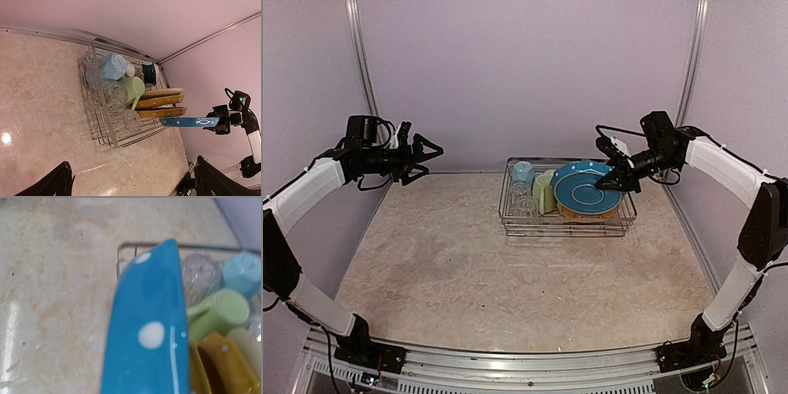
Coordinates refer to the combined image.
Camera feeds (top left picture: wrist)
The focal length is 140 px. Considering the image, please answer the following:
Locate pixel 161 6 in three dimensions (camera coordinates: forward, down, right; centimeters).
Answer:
(43.4, -32.7, 10.8)

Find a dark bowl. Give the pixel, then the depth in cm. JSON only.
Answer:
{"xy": [149, 71], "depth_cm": 56.8}

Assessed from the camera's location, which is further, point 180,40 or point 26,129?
point 180,40

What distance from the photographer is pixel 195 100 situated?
0.856m

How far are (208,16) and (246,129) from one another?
531mm

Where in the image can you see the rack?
[102,122]

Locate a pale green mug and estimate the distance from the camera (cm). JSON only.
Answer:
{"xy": [133, 88], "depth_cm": 41.1}

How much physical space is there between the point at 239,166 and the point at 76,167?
703 mm

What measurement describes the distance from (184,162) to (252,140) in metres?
0.452

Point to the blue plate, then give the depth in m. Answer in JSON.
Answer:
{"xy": [190, 122], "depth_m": 0.379}

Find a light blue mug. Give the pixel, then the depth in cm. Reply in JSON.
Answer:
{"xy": [111, 67], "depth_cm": 36.5}

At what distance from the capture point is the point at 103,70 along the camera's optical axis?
0.372m

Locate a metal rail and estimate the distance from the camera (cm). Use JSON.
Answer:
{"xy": [48, 34], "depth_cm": 38.4}

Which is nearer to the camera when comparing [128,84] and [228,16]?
[128,84]

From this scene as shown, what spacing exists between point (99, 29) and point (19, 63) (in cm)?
30.8

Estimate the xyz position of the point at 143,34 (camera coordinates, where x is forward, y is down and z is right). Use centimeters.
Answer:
(60.0, -28.6, 5.7)

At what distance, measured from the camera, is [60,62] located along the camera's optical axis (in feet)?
1.292

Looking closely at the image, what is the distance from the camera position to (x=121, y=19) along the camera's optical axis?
0.466m

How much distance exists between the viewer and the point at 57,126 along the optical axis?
32.8cm

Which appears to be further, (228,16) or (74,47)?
(228,16)

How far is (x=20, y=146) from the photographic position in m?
0.242

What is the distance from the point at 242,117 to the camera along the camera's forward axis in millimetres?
406

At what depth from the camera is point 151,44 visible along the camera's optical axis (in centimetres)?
72.3
